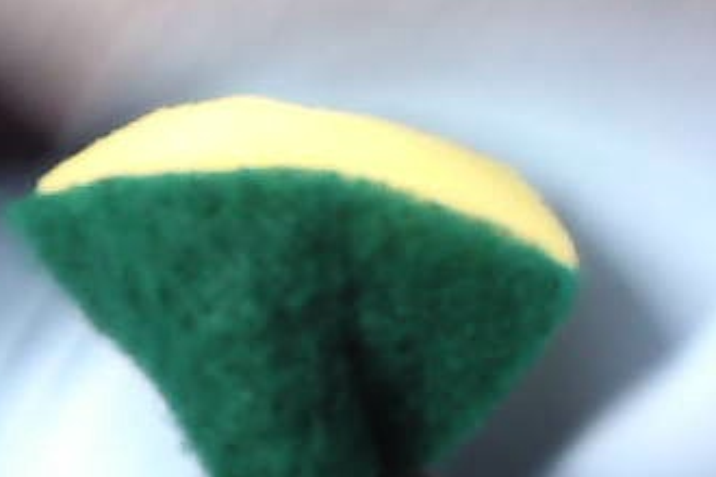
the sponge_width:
5.1cm
